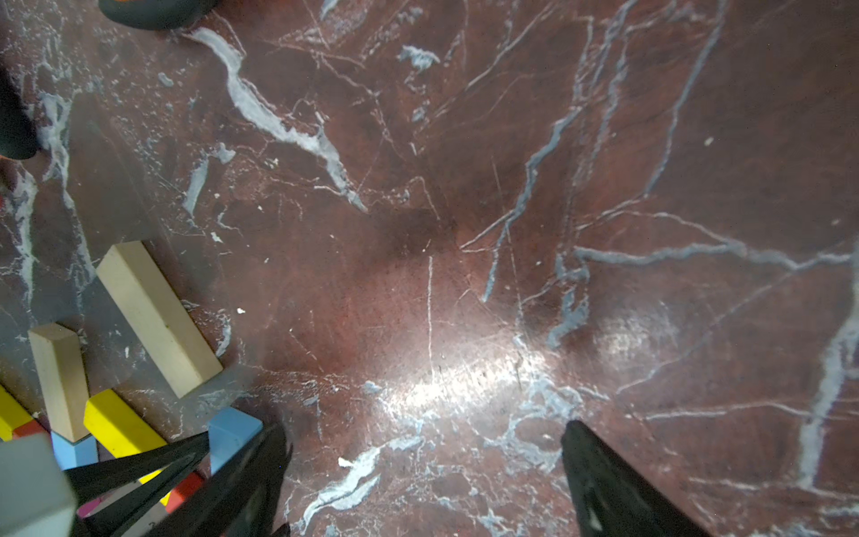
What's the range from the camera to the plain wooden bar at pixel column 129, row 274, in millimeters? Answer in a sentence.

Along the camera's viewing axis, the plain wooden bar at pixel column 129, row 274 is 175 mm out.

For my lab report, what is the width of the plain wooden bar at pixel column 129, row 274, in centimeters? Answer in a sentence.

A grasp on the plain wooden bar at pixel column 129, row 274 requires a jaw opening of about 3.2 cm.

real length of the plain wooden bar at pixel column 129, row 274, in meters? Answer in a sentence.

The actual length of the plain wooden bar at pixel column 129, row 274 is close to 0.090 m.

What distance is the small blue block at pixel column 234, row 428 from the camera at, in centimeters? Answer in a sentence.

The small blue block at pixel column 234, row 428 is at a depth of 18.3 cm.

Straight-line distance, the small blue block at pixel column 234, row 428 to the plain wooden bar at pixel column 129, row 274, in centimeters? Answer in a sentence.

The Euclidean distance from the small blue block at pixel column 234, row 428 to the plain wooden bar at pixel column 129, row 274 measures 10.3 cm.

